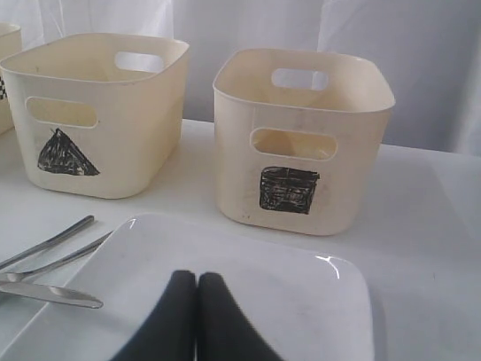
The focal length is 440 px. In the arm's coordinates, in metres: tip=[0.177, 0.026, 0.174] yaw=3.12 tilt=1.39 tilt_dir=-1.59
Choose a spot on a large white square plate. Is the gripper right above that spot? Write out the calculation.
Large white square plate: pixel (304, 326)
Going straight down, the gripper lands: below the picture
Gap right in the picture ≈ 0.085 m
Gap up in the picture ≈ 0.152 m
Picture right, in the arm's axes = (cos(yaw), sin(yaw)) = (cos(3.12), sin(3.12)) = (-1.000, 0.022)
Picture up, in the arm's axes = (-sin(yaw), cos(yaw)) = (-0.022, -1.000)
Move = gap right × picture right + gap up × picture up = 0.085 × (-1.000, 0.022) + 0.152 × (-0.022, -1.000) = (-0.088, -0.150) m
New position = tip + move = (0.177, 0.026) + (-0.088, -0.150) = (0.089, -0.124) m
Distance to move = √((-0.088)² + (-0.150)²) = 0.174 m
Lined up (within 0.02 m)? 0.174 ≥ 0.02, so no
